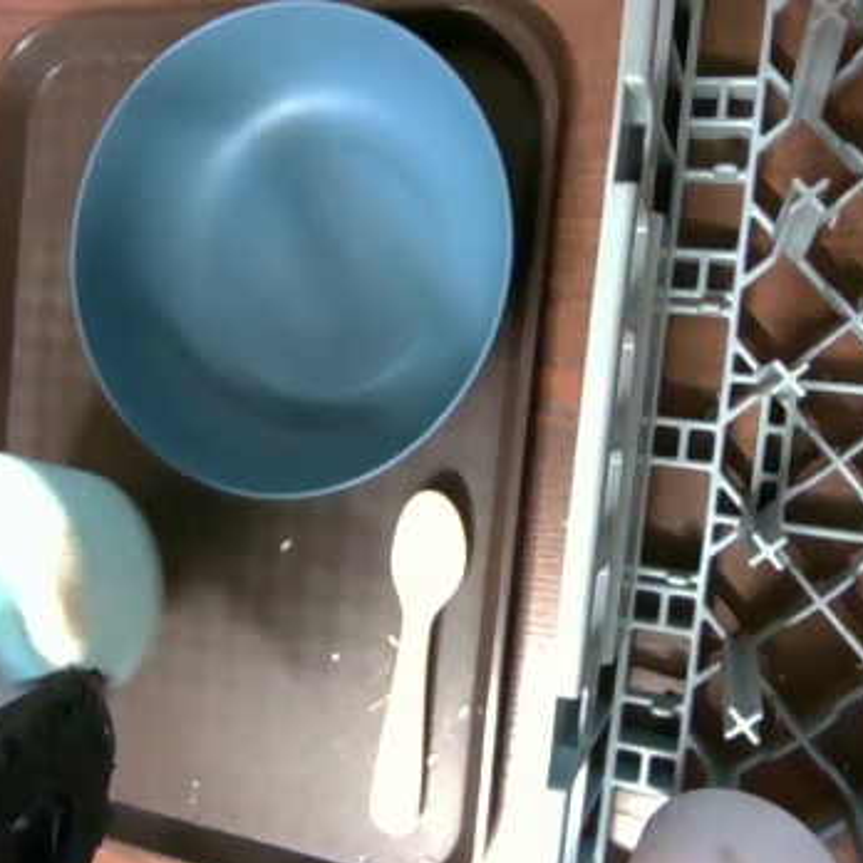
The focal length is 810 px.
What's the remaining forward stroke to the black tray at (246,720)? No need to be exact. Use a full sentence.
Looking down the gripper's axis, the fingertips are behind the black tray at (246,720) by 228mm.
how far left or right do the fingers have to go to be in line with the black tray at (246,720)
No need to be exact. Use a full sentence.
For the fingers to line up with the black tray at (246,720), the hand should shift 121mm left.
